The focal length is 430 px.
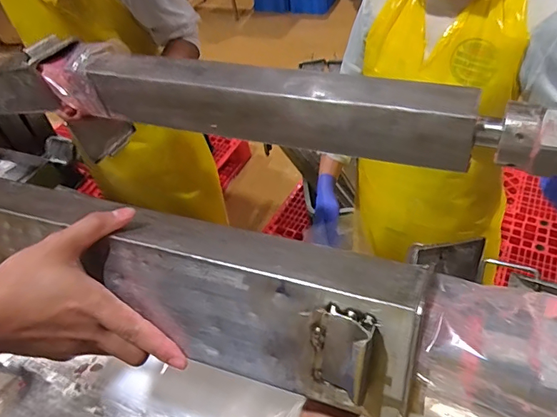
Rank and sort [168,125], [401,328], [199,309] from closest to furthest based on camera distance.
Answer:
1. [401,328]
2. [199,309]
3. [168,125]

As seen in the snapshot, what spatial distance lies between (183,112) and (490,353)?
50.1 cm

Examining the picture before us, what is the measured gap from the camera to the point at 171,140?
1180 millimetres

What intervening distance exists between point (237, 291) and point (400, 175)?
2.056ft

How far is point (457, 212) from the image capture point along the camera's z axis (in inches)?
32.88

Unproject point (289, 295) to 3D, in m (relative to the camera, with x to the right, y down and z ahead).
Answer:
(0.009, 0.064, 0.324)

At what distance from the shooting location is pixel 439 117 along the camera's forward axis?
46.7cm

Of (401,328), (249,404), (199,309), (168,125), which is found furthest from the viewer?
(249,404)

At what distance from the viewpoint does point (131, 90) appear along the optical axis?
0.659 meters

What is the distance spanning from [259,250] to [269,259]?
0.069 ft

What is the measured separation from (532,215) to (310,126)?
1.502m

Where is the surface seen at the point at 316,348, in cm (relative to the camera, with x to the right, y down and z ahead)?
(2.9, 10.2, 32.0)

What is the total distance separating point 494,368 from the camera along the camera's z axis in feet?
0.876

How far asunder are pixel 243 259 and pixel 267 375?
0.299 ft

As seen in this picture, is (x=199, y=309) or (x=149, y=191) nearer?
(x=199, y=309)

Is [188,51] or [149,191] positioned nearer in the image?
[188,51]

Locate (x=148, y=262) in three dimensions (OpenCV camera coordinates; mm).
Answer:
(-106, 44, 375)

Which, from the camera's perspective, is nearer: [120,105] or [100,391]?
[120,105]

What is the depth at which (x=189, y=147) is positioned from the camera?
4.081ft

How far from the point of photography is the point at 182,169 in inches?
50.04

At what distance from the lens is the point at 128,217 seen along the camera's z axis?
1.293 feet

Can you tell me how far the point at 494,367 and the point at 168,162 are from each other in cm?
107.5

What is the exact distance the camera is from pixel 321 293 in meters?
0.312
